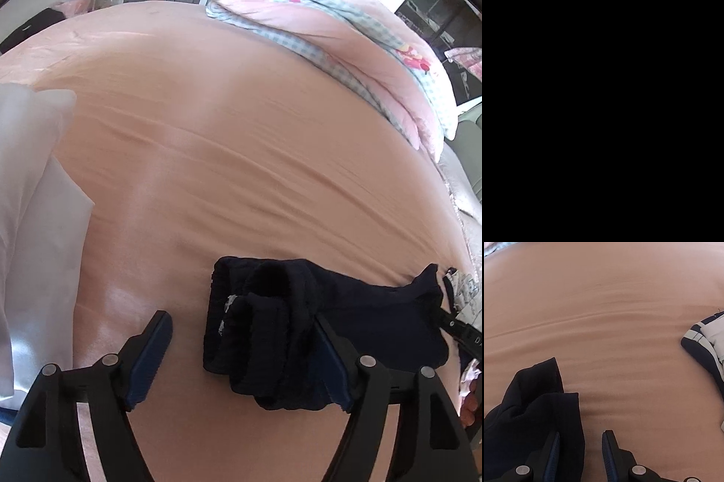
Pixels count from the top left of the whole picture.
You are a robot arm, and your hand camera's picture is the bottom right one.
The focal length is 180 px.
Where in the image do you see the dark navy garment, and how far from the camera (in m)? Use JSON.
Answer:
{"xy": [512, 434], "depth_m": 0.106}

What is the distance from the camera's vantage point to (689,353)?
0.150 metres

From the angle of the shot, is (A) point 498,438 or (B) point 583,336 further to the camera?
(B) point 583,336

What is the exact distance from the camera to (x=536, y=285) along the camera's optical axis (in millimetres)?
274

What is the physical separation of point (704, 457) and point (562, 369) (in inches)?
5.47

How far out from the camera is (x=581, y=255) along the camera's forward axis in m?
0.315

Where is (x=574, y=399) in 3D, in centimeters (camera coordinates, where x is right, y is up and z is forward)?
(-1.9, -2.4, 11.7)

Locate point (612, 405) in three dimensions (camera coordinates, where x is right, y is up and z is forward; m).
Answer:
(0.007, -0.032, 0.136)

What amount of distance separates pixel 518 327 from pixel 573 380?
121 millimetres

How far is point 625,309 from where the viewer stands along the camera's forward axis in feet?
0.643

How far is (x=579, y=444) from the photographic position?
4.15 inches

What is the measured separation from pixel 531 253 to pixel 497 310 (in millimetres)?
264

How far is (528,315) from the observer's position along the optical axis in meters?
0.225

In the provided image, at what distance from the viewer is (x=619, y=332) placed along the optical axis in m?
0.177

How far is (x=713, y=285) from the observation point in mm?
208

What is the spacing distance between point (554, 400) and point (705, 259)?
0.333 meters

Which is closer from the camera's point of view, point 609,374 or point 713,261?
point 609,374

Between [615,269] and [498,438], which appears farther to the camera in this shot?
[615,269]
